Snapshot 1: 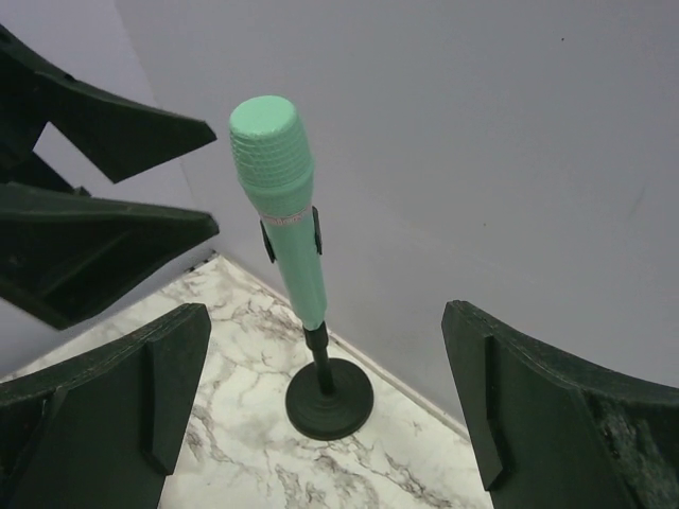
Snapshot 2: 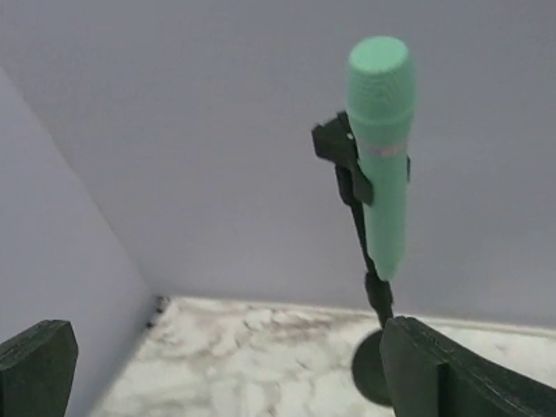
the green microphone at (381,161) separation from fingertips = 26.4 centimetres.
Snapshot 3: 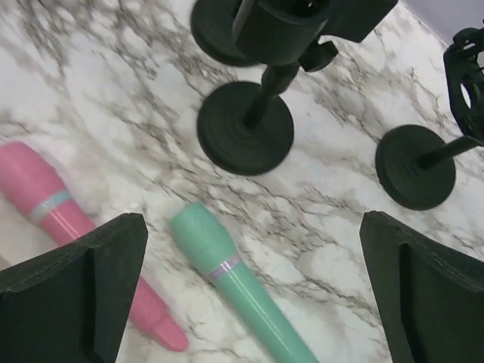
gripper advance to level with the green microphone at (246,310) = 4.7 centimetres.
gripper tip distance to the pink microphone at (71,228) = 23.8 centimetres.
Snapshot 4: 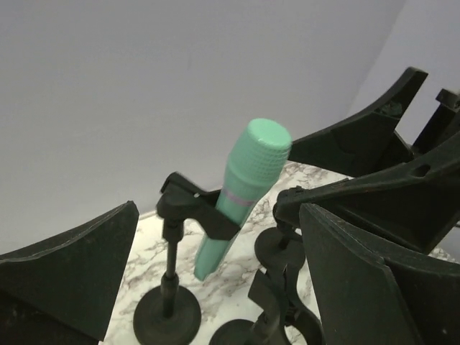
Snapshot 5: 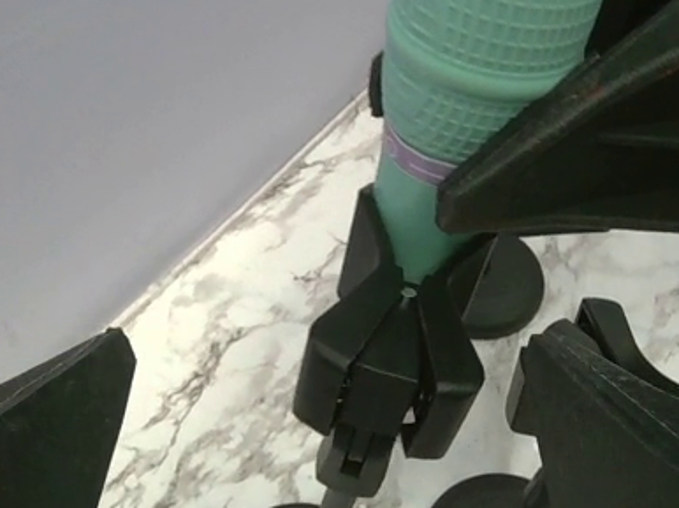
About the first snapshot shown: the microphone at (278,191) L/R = Left.
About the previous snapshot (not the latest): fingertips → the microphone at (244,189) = 8.0 centimetres.
